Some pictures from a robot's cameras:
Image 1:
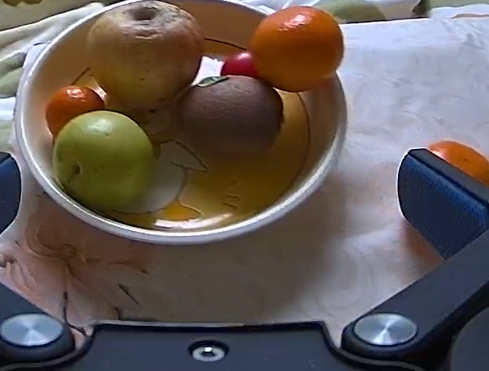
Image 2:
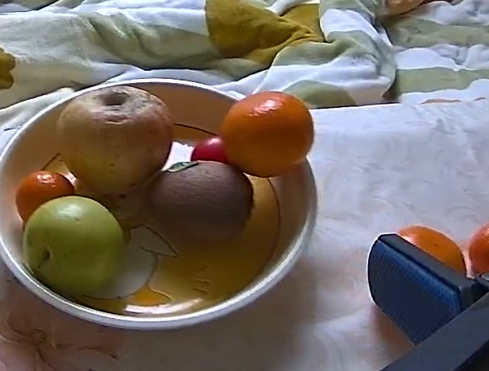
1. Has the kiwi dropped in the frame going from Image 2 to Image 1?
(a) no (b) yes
a
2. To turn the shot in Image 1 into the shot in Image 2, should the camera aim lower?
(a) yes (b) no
b
